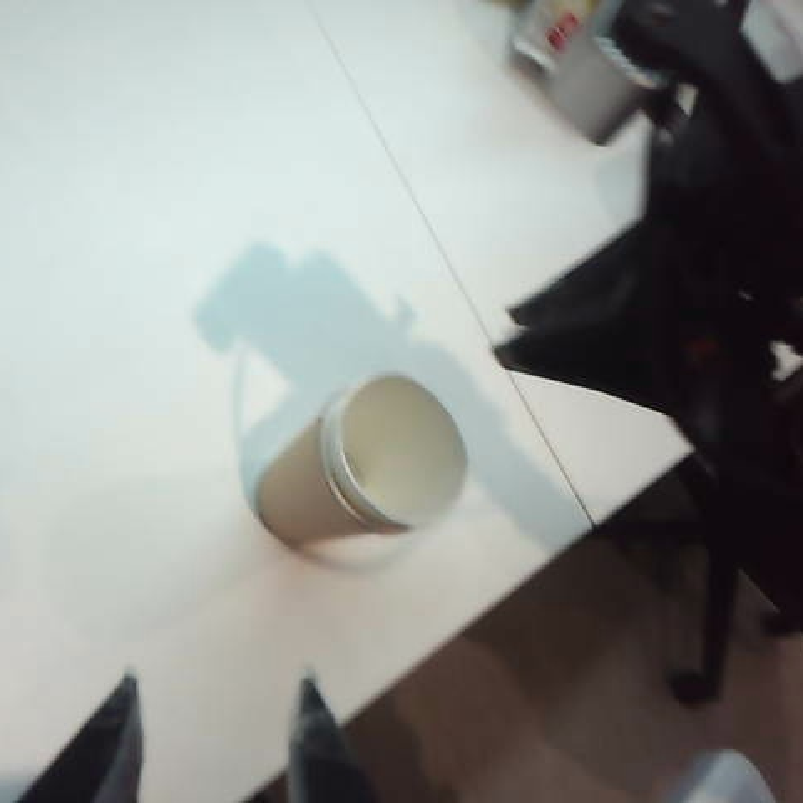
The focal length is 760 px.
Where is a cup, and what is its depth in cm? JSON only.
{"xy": [380, 464], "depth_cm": 40.9}
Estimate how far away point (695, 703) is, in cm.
149.9
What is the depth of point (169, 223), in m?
0.476
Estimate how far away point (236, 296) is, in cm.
48.1
